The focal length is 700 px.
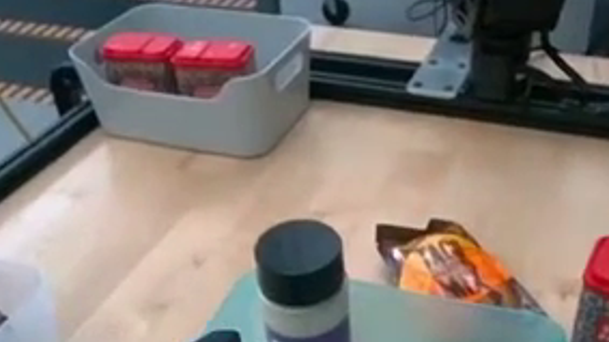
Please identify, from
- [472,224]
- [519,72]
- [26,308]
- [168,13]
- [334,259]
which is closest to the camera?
[334,259]

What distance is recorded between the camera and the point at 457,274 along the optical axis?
18.15 inches

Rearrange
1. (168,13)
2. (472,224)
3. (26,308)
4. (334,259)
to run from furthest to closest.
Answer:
(168,13) → (472,224) → (26,308) → (334,259)

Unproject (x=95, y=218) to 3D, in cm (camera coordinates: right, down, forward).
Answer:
(-16.6, 4.0, 58.4)

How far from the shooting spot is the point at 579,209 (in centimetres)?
53.5

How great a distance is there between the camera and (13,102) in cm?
274.6

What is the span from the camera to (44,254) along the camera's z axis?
54.7 centimetres

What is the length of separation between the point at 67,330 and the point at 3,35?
123.01 inches

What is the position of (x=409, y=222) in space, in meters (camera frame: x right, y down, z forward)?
(0.083, 0.041, 0.542)

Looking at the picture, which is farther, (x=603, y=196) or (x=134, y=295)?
(x=603, y=196)

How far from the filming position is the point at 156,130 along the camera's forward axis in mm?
665

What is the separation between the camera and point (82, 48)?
0.68 m

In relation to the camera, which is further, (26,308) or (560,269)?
(560,269)

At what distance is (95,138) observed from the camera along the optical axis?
2.281 feet

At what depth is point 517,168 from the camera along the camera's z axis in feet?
1.95

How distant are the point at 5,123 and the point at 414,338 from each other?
249.1cm

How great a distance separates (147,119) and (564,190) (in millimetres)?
374

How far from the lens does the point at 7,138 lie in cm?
252.1

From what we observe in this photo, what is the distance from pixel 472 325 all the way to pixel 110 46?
17.13 inches

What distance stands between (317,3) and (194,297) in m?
2.84

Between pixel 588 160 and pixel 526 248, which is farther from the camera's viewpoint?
pixel 588 160

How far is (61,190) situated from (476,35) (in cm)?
38.9

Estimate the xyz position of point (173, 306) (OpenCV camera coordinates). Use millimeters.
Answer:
(-89, 94, 487)
